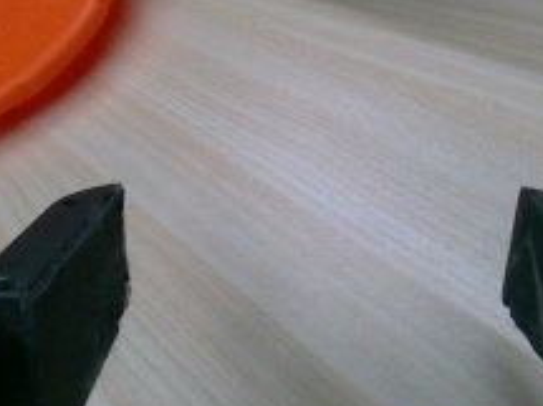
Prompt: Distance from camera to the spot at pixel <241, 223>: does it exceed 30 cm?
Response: Nope

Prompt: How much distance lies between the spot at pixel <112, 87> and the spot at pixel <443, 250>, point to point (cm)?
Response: 14 cm

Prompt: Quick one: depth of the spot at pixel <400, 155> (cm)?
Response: 15 cm

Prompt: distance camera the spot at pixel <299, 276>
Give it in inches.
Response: 6 in

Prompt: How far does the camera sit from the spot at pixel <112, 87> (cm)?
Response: 20 cm

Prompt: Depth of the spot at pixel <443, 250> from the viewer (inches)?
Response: 5 in

